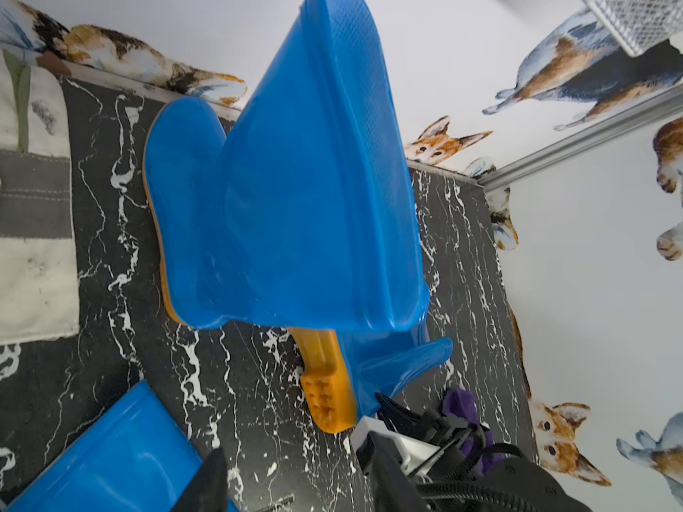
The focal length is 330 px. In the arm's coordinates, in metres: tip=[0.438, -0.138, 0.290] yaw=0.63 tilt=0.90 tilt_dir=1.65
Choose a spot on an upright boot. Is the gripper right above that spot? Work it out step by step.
Upright boot: at (291, 196)
Spot straight below the gripper: (149, 404)
Offset right in the image ≈ 0.028 m
Offset up in the image ≈ 0.115 m
Image right, in the arm's axes = (cos(yaw), sin(yaw)) = (cos(0.63), sin(0.63)) = (0.808, 0.589)
Image up, in the arm's axes = (-sin(yaw), cos(yaw)) = (-0.589, 0.808)
Move = offset right × image right + offset up × image up = 0.028 × (0.808, 0.589) + 0.115 × (-0.589, 0.808) = (-0.045, 0.109) m
New position = tip + move = (0.438, -0.138) + (-0.045, 0.109) = (0.393, -0.029) m
Distance to move = √((-0.045)² + 0.109²) = 0.118 m
Lined up (within 0.02 m)? 0.118 ≥ 0.02, so no
